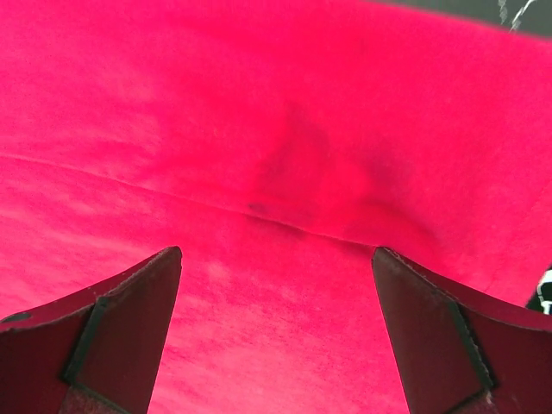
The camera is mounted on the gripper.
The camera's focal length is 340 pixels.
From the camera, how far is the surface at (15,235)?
190 millimeters.
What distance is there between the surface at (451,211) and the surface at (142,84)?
156 millimeters.
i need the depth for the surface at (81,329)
76 millimeters.
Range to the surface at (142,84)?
158 millimeters.
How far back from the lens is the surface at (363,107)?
149 millimeters.
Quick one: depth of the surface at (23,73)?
164 millimeters.
